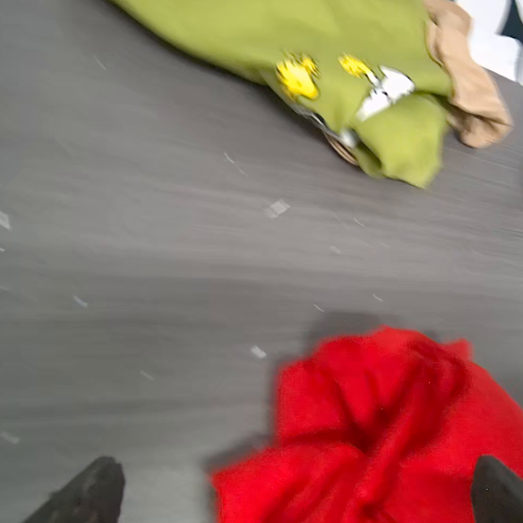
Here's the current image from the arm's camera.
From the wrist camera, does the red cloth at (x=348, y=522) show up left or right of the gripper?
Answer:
Right
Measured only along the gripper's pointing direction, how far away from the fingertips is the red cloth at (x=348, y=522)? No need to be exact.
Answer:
5 centimeters
